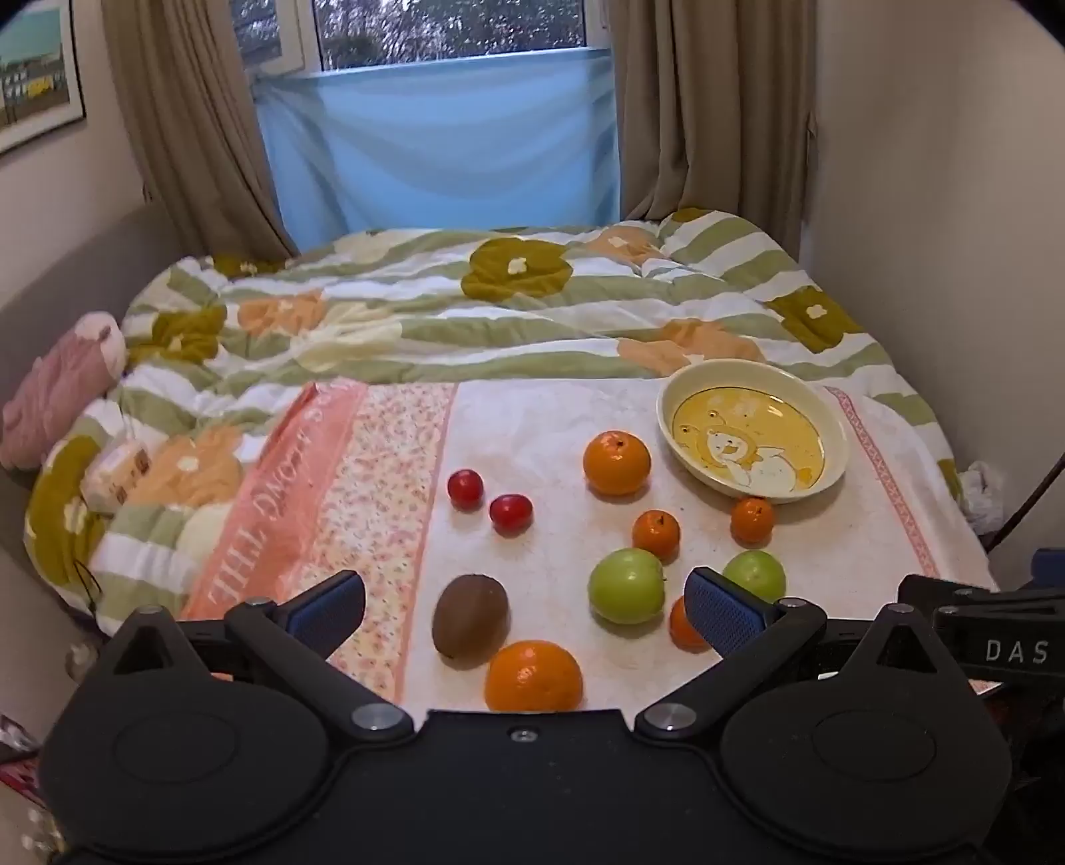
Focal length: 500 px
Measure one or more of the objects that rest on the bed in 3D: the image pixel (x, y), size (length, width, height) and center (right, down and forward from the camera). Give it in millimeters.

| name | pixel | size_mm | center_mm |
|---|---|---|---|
| green apple | [627, 587] | [51, 42, 45] | [64, 112, 328] |
| red cherry tomato | [509, 514] | [30, 23, 21] | [-16, 68, 398] |
| orange fruit | [616, 463] | [53, 40, 41] | [70, 31, 417] |
| red cherry tomato | [465, 487] | [28, 25, 22] | [-58, 51, 419] |

